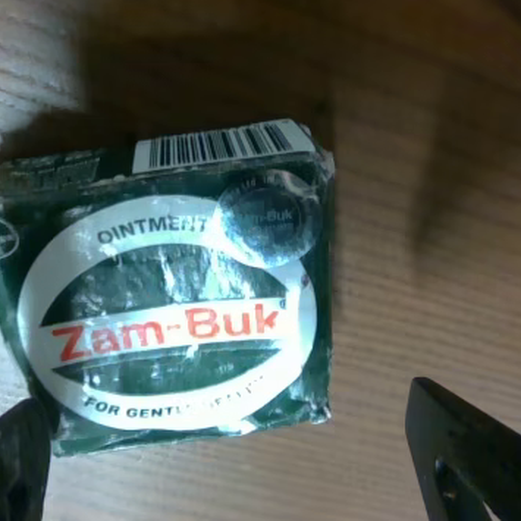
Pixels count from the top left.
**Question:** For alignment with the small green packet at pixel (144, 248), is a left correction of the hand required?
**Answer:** yes

